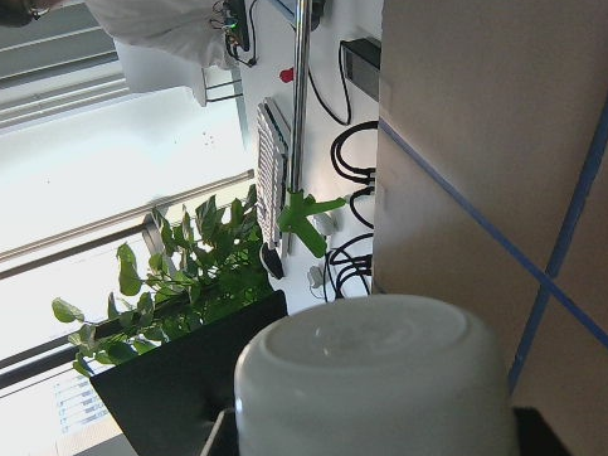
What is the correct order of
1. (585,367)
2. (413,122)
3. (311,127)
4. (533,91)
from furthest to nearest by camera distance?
1. (311,127)
2. (413,122)
3. (585,367)
4. (533,91)

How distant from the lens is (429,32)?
44.6 cm

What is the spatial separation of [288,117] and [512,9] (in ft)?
2.348

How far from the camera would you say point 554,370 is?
0.450 m

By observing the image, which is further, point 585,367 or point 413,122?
point 413,122

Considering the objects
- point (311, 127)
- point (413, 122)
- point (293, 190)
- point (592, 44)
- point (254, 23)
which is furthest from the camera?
point (254, 23)

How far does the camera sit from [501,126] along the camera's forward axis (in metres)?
0.408

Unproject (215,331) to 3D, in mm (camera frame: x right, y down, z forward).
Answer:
(-140, 165, 943)

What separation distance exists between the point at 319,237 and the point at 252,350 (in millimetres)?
842

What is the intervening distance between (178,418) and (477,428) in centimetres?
102.0

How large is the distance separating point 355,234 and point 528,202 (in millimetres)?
548

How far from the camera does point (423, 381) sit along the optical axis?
10.7 cm

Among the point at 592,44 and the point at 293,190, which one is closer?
the point at 592,44

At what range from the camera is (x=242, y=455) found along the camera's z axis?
0.125m

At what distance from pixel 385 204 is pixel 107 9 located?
1.097 m

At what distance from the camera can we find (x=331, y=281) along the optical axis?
114.7cm

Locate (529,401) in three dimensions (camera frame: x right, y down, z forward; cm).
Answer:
(19.6, 15.1, 50.0)

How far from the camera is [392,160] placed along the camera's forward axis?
579 millimetres

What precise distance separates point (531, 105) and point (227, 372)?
2.569 ft

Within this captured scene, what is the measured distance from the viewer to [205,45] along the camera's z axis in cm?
153.6

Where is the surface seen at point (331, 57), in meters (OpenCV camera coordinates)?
(0.038, -0.235, 0.804)

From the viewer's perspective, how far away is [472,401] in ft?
0.358

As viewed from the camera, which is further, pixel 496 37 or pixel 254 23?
pixel 254 23
